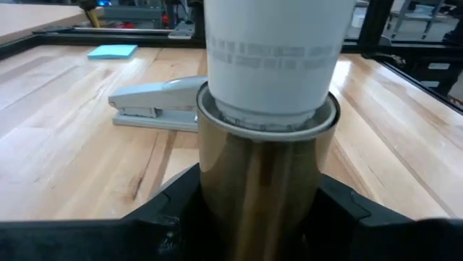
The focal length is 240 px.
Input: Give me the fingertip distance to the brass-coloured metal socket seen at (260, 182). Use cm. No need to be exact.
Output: 5 centimeters
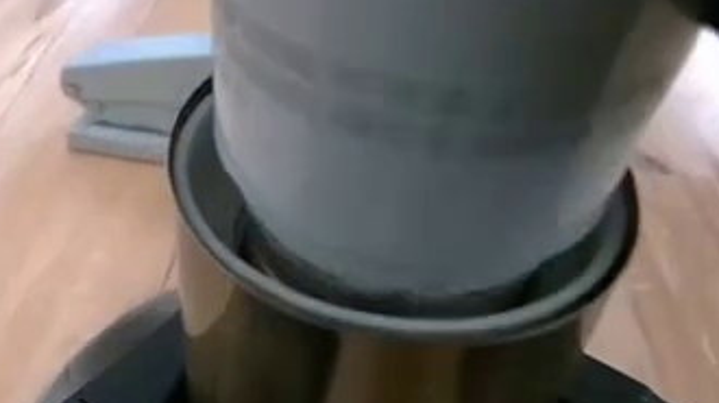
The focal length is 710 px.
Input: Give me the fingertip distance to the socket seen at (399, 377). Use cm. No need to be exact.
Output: 5 centimeters
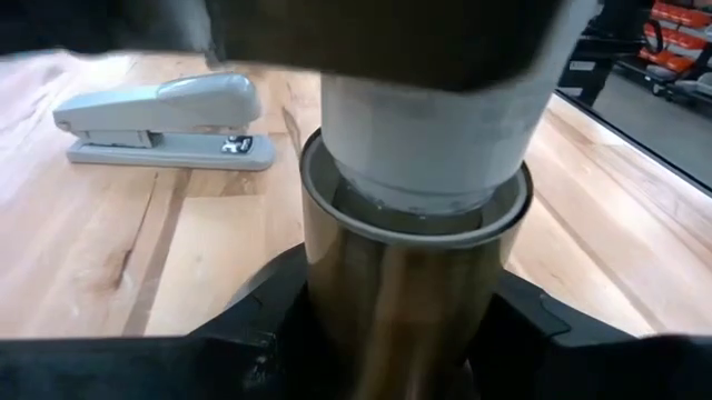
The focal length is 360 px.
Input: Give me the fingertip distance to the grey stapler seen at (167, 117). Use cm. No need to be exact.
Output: 16 centimeters
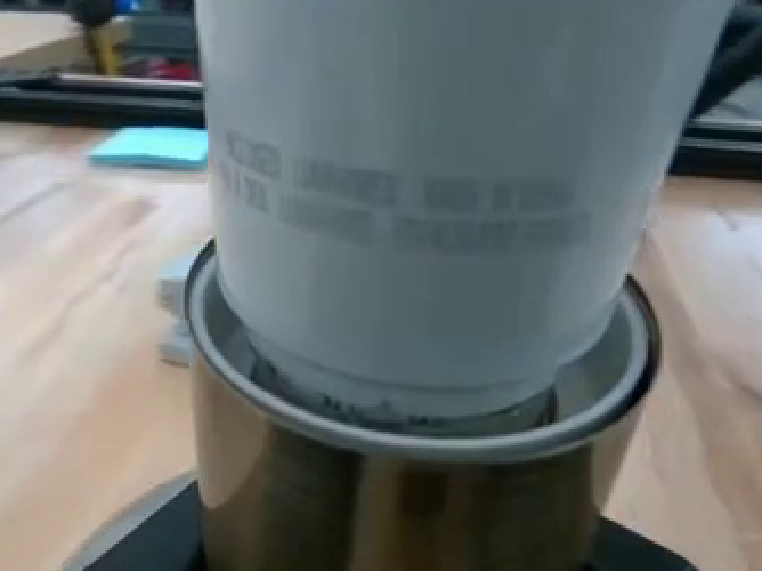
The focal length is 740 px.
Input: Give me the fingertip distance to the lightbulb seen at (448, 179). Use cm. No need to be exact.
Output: 7 centimeters
